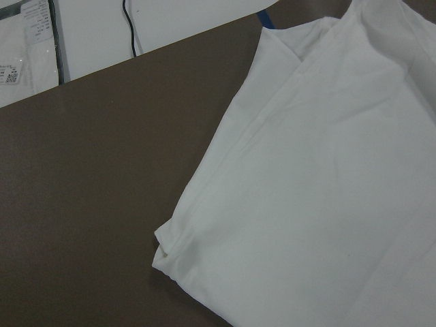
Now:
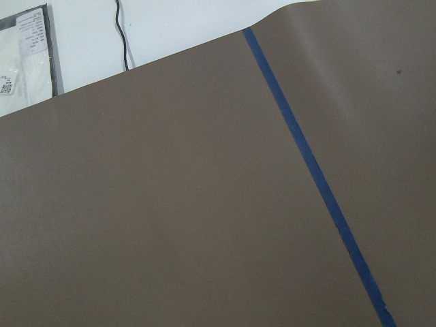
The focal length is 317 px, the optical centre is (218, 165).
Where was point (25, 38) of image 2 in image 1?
[30, 26]
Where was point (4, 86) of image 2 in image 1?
[9, 75]
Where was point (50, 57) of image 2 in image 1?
[55, 45]
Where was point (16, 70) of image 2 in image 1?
[21, 59]
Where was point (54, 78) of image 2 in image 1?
[60, 67]
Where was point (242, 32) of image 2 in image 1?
[256, 15]
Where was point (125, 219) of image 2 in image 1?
[137, 210]
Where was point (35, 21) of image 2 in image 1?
[40, 8]
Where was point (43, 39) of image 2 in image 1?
[48, 26]
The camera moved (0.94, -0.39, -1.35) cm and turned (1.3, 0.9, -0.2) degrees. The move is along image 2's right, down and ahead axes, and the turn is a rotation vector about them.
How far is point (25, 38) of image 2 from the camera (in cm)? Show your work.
Same point in image 1: (30, 26)
Lens distortion: small
Corrected for the turn = (30, 26) rotated by (-1.3, -0.9, 0.2) degrees = (26, 33)
Shift in y = 33 - 38 = -5 px, too small to triangulate
Depth by eye ≈ 51.7 cm
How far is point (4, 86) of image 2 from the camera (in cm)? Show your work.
Same point in image 1: (9, 75)
Lens distortion: small
Corrected for the turn = (9, 75) rotated by (-1.3, -0.9, 0.2) degrees = (3, 81)
Shift in y = 81 - 86 = -5 px, too small to triangulate
Depth by eye ≈ 49.1 cm
